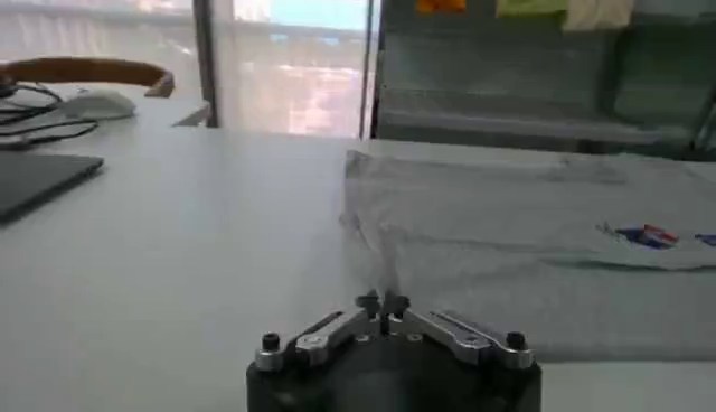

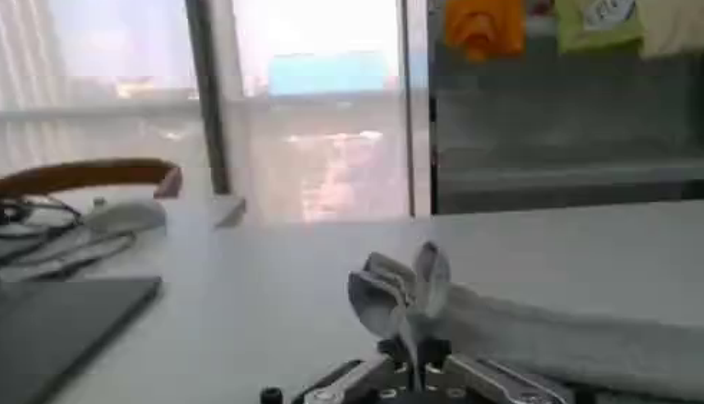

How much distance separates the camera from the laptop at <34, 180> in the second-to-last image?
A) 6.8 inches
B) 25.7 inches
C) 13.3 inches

C)

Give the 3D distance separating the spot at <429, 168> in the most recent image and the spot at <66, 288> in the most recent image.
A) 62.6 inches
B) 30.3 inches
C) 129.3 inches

B)

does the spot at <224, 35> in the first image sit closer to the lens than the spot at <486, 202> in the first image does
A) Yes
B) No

B)

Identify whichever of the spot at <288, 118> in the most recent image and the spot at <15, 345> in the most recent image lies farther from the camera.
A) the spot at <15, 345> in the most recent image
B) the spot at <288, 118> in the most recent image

B)

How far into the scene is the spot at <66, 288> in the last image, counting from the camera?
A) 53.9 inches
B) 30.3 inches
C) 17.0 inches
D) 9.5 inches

C)

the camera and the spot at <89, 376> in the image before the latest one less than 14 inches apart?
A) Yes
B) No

A)

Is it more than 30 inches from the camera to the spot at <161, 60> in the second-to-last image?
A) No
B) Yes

B)

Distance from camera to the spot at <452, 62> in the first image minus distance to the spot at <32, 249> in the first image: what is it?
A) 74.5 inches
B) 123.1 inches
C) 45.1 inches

C)

